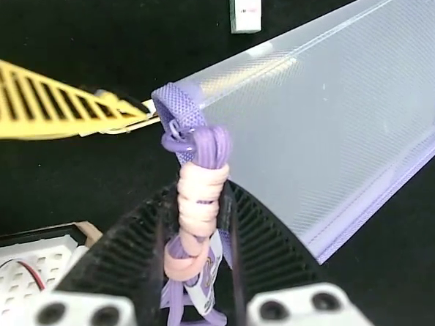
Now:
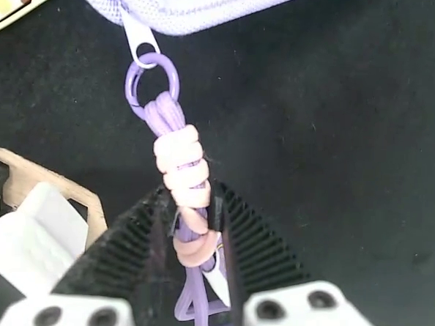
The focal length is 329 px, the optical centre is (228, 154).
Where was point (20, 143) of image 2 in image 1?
[104, 222]
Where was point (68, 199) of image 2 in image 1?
hidden
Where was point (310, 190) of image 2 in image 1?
hidden
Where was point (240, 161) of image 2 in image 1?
hidden
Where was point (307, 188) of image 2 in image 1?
hidden
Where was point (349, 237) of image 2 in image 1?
out of view
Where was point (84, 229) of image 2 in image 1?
hidden
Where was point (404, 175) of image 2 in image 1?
[429, 316]
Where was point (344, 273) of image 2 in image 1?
out of view
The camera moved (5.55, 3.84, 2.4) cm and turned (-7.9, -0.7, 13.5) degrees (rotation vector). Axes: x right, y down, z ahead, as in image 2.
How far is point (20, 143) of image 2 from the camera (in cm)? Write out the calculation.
In image 1: (104, 222)
Lens distortion: small
Without the rotation = (104, 222) rotated by (7.9, 0.7, -13.5) degrees = (125, 202)
Parallax in x = 125 - 20 = 105 px
Pixels from centre = 125 - 228 = -103 px
Depth = (focal length · move right - pixels from centre · move ahead) / parallax = (329 · 5.55 - (-103) · 2.4) / 105 = (1825.95 - (-247.2)) / 105 = 2073.15 / 105 = 19.7 cm
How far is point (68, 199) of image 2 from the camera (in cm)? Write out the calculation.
In image 1: hidden, so can't triangulate
Estimated depth ≈ 20.7 cm
